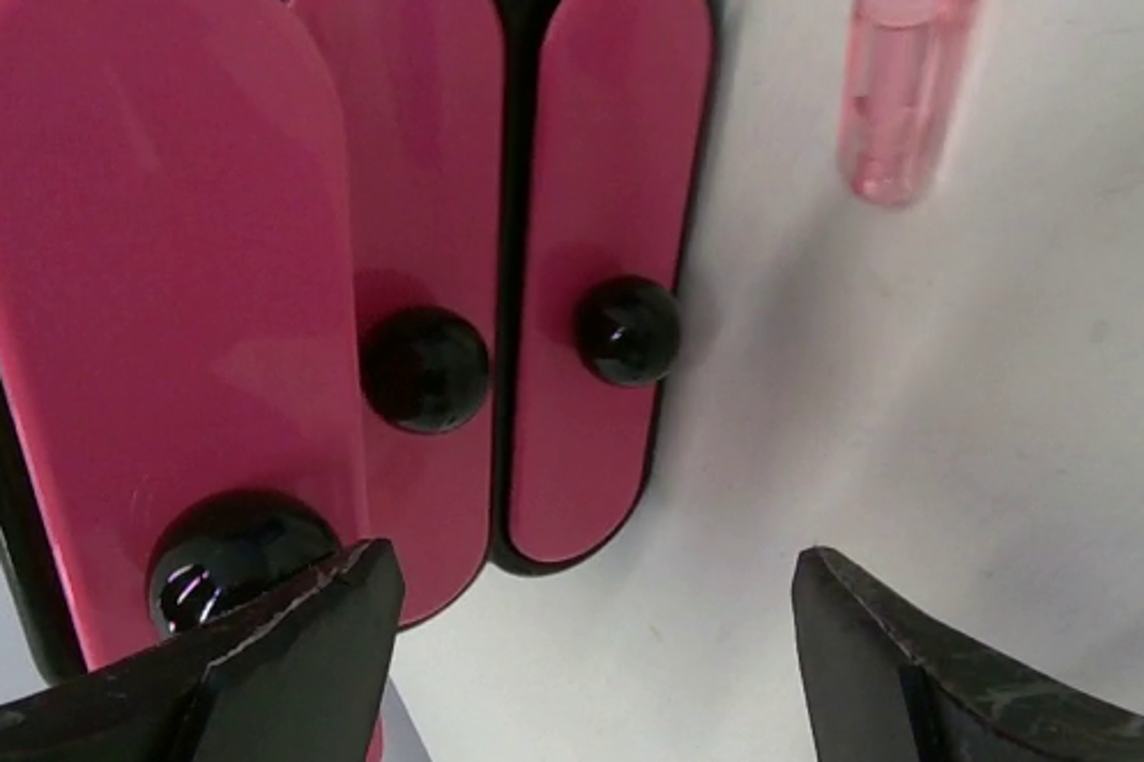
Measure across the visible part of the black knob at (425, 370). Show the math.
True span ≈ 3.0 cm
Edge pixels: (425, 307), (425, 433)
Span in the image = 433 − 307 = 126 px
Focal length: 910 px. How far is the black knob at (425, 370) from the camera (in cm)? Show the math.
Depth = focal length × true span / span in the image = 910 × 3.0 / 126 = 21.7 cm
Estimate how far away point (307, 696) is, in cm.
10.9
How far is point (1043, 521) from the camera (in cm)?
19.7
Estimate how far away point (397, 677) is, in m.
0.617
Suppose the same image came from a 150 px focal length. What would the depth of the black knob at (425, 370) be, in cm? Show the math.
Depth = focal length × true span / span in the image = 150 × 3.0 / 126 = 3.6 cm
